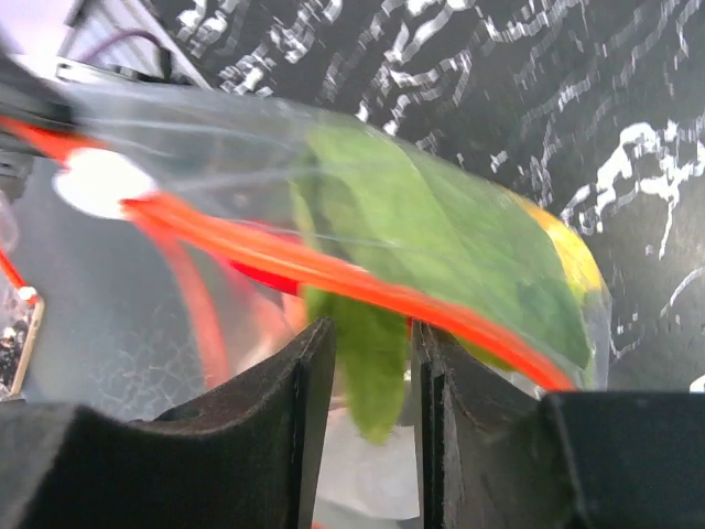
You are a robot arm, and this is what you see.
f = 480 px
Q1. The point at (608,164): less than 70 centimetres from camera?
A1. yes

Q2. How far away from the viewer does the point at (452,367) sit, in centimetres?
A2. I'd say 9.6 centimetres.

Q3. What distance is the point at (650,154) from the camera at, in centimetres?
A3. Roughly 30.7 centimetres from the viewpoint.

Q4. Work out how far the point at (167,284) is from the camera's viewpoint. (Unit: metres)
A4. Somewhere near 0.550 metres.

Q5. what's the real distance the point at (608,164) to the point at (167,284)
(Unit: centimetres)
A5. They're about 45.7 centimetres apart.

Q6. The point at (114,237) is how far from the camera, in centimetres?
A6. It's about 60.3 centimetres away.

